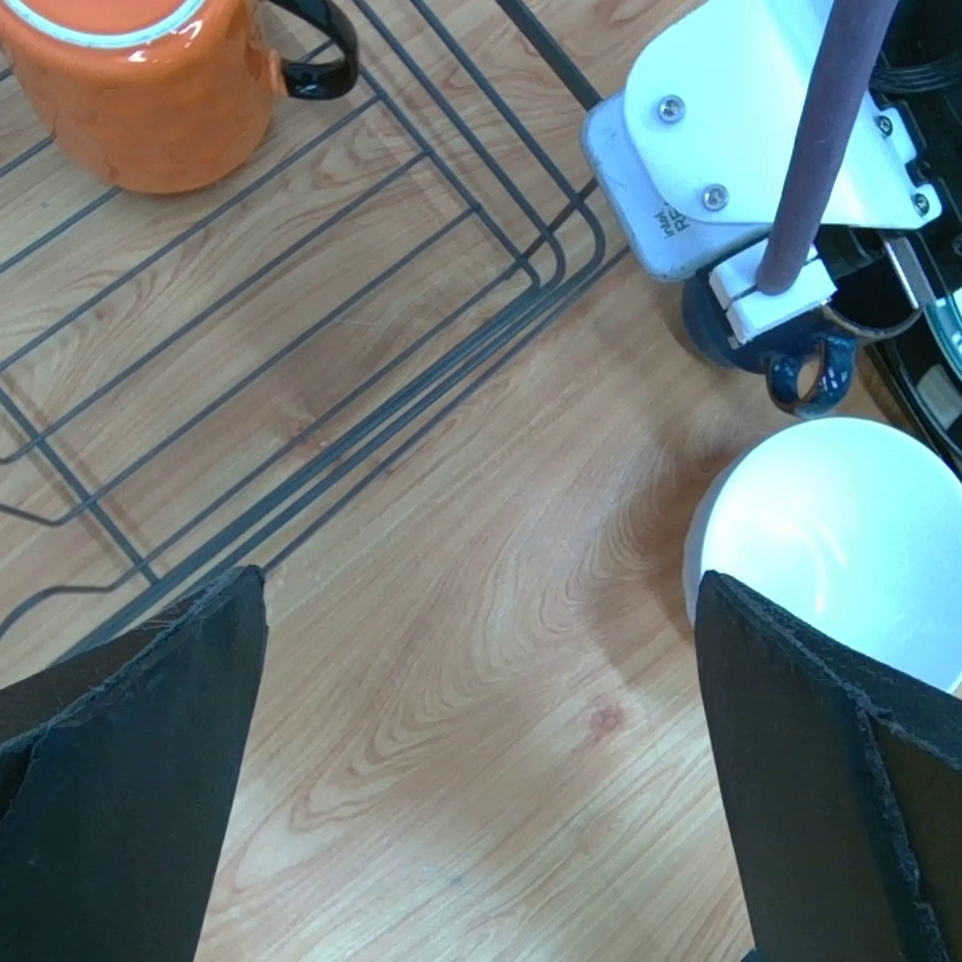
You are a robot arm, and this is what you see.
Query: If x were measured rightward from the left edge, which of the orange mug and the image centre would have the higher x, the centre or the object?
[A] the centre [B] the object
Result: [A] the centre
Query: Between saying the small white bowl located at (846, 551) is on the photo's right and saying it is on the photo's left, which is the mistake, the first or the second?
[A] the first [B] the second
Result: [B] the second
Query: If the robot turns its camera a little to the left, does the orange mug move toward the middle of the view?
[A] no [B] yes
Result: [B] yes
